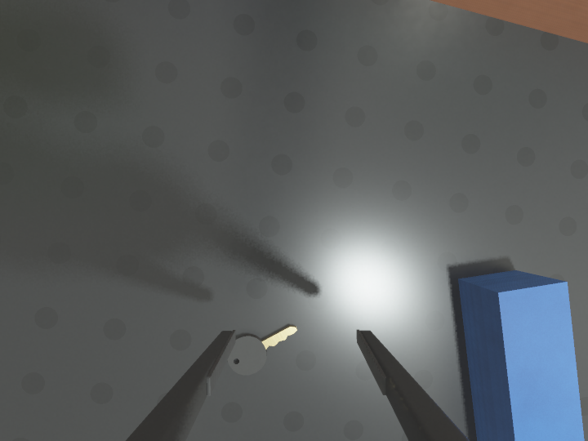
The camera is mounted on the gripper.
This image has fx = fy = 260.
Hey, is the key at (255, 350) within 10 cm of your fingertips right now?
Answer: Yes.
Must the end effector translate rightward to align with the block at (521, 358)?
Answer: Yes.
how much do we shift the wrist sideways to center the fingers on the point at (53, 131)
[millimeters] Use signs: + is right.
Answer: -160
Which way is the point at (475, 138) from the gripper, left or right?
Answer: right
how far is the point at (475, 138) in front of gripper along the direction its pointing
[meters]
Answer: 0.052
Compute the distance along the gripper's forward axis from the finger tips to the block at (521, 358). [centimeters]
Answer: 1.8
